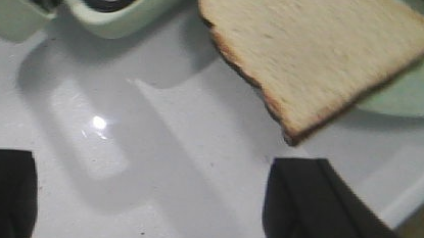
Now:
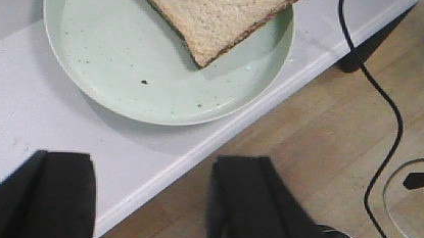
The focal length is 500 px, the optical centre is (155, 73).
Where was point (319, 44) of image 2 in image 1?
out of view
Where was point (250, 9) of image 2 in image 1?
out of view
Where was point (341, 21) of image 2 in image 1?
out of view
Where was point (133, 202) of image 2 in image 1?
[402, 213]
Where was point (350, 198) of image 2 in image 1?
out of view
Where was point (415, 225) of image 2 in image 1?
out of view
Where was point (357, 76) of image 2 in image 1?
out of view
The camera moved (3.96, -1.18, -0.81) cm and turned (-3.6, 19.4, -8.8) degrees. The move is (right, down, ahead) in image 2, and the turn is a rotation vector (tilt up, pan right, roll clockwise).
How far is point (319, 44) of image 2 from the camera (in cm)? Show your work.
In image 1: out of view, so can't triangulate
Depth ≈ 39.2 cm
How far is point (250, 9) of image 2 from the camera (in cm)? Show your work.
In image 1: out of view, so can't triangulate
Depth ≈ 36.8 cm
